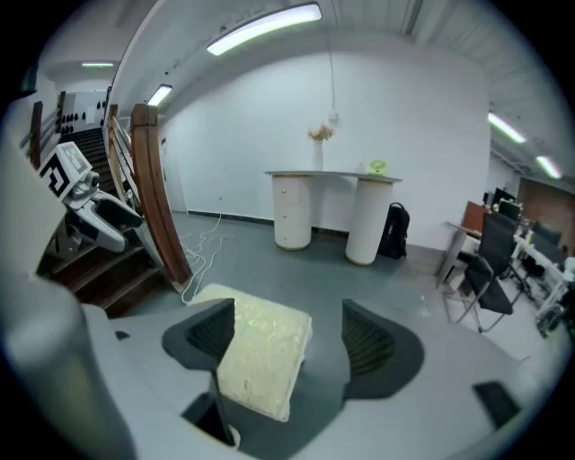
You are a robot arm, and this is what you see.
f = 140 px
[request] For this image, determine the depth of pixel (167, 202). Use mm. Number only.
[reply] 759
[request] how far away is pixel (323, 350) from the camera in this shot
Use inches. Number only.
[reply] 21.7
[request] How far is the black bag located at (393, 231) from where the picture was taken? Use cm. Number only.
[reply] 114.0
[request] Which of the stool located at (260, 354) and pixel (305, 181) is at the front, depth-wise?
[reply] stool located at (260, 354)
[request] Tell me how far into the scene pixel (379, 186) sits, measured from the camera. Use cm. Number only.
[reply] 83.2
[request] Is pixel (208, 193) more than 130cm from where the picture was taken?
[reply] yes
